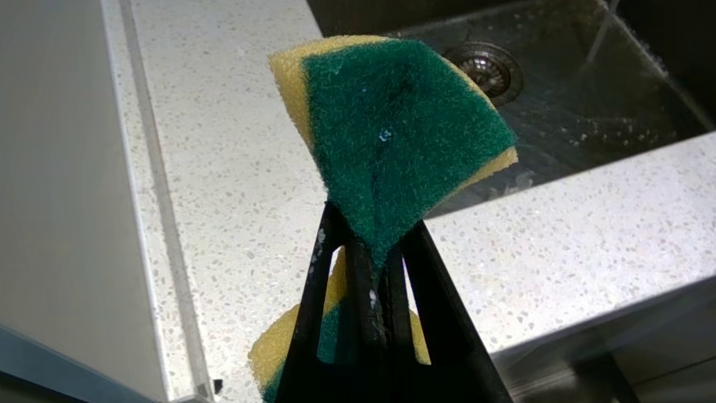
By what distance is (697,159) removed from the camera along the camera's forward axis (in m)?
0.404

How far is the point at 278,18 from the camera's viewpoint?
421 mm

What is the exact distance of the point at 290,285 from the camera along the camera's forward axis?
31.2 centimetres

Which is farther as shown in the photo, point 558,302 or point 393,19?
point 393,19

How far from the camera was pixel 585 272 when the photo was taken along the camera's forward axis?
342mm

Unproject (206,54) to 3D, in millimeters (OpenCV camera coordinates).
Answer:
(-117, -113, 394)

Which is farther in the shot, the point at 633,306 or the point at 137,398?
the point at 633,306

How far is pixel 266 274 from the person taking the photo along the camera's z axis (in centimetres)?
31.4

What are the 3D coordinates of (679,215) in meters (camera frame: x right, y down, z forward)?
(0.226, 0.011, 0.376)

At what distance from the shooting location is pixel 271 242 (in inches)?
12.74

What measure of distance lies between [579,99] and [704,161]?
34.7 centimetres

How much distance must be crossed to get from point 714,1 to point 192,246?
0.700 meters

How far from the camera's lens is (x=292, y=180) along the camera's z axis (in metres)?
0.347

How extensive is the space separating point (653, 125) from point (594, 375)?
65.9cm

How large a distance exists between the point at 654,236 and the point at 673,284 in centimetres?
3.5

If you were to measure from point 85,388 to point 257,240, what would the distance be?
0.155 meters

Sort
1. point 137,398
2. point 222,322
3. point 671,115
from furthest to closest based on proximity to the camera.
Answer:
point 671,115, point 222,322, point 137,398

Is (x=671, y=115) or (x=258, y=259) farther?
(x=671, y=115)

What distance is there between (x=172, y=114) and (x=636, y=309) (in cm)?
34.1

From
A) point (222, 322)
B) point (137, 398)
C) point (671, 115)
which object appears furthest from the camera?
point (671, 115)

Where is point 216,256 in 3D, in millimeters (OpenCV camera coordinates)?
(-89, 35, 317)

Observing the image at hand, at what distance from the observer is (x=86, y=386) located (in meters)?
0.179

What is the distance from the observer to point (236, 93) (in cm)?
37.8
